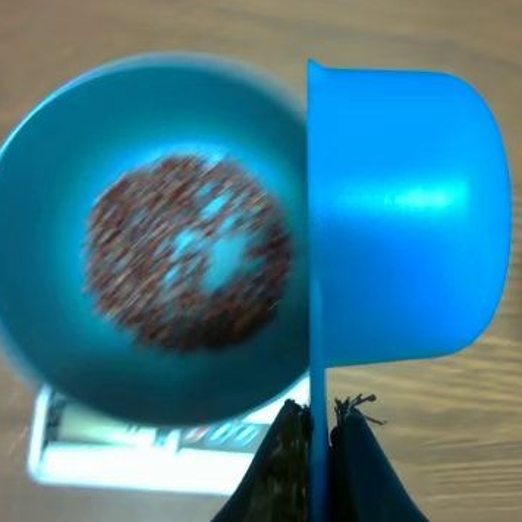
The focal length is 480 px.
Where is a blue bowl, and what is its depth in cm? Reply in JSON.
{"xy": [153, 106], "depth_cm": 24.3}
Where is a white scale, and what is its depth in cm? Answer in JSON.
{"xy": [91, 450], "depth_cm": 27.2}
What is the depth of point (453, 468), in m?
0.33
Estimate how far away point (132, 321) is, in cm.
25.4
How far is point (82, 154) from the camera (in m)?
0.24
